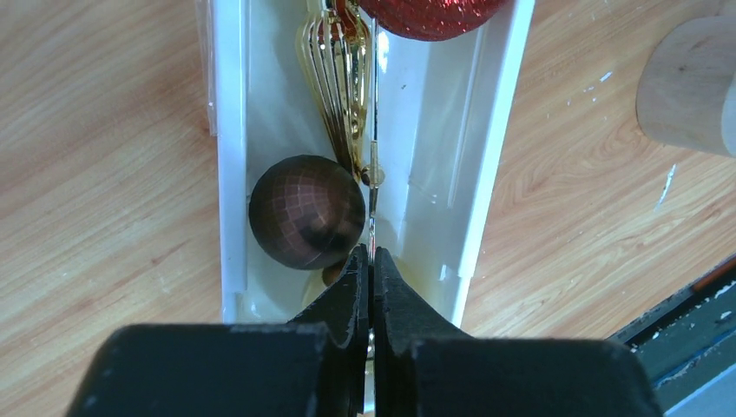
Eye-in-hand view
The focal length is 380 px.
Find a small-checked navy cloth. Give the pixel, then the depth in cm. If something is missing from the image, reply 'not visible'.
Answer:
not visible
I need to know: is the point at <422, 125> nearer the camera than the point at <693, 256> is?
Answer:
yes
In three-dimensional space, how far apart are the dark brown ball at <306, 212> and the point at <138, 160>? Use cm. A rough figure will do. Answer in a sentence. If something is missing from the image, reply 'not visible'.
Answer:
The distance is about 8 cm.
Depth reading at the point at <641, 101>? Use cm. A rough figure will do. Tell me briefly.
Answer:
Approximately 22 cm.
